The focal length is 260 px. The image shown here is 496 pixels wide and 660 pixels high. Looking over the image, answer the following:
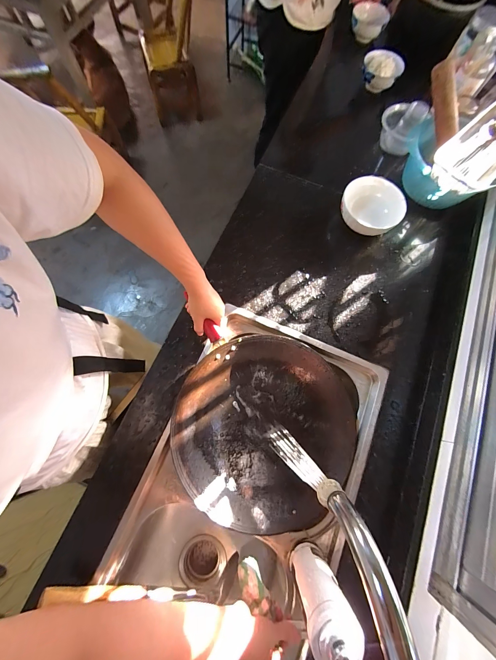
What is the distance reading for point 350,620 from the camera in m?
0.322

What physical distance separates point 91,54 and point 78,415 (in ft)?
7.588

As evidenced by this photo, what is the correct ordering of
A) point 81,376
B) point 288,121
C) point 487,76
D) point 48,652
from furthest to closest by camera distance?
point 288,121 → point 487,76 → point 81,376 → point 48,652

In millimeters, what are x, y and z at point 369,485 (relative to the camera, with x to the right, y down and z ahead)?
(244, 313, 522)

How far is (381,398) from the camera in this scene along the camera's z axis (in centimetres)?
56.1

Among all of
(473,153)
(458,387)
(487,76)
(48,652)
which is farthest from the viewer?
(487,76)

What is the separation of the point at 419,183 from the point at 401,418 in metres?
0.547

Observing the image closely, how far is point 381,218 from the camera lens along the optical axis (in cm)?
64.5

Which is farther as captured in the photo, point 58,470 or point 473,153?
point 473,153

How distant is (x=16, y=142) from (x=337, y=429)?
0.637 meters

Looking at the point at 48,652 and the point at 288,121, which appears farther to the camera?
the point at 288,121

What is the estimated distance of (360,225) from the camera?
0.621 m

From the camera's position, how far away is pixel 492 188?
603 millimetres

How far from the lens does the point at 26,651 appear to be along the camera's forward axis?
9.06 inches

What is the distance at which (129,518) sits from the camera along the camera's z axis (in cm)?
48.9

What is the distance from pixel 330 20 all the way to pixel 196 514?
1.565 meters

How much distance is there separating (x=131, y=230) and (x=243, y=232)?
33.7 cm

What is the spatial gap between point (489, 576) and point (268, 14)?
1.473 meters

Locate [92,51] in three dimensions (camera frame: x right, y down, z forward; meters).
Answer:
(-0.968, -1.738, 1.622)

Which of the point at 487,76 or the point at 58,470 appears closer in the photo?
the point at 58,470

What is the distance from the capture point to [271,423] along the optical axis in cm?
60.9

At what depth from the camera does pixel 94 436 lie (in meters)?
0.503

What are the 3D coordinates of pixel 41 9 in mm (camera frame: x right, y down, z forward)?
(-875, -1361, 1104)
